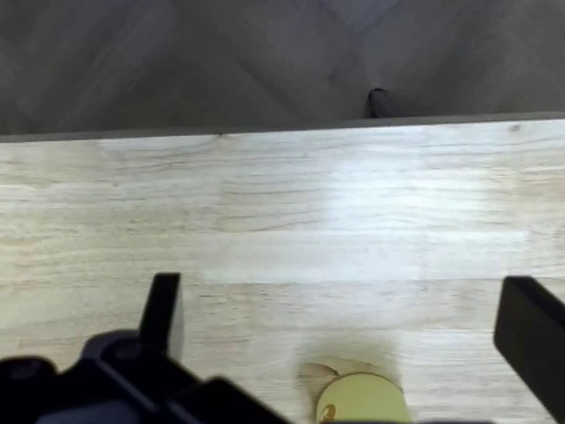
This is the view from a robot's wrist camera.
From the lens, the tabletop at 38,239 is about 50.9 centimeters away.
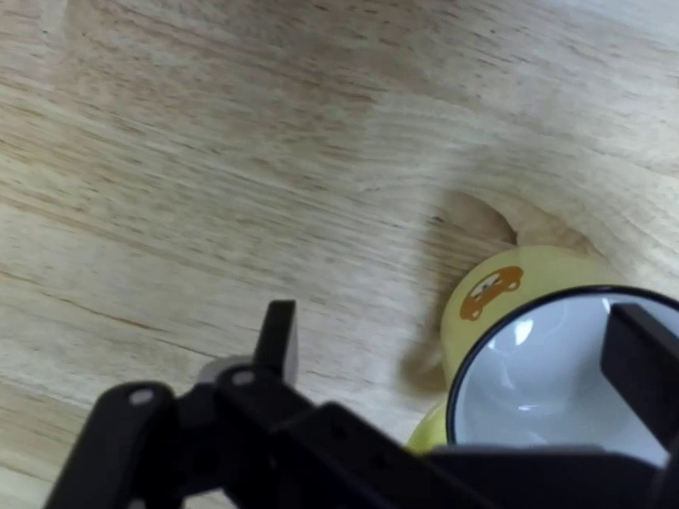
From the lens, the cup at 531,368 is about 26.9 centimeters away.
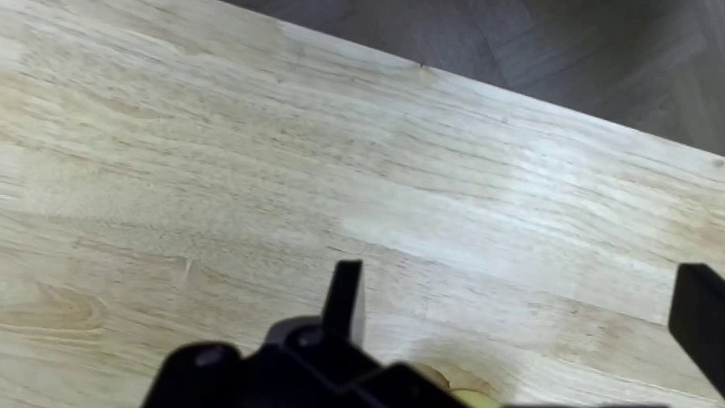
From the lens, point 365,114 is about 41.4 centimeters away.
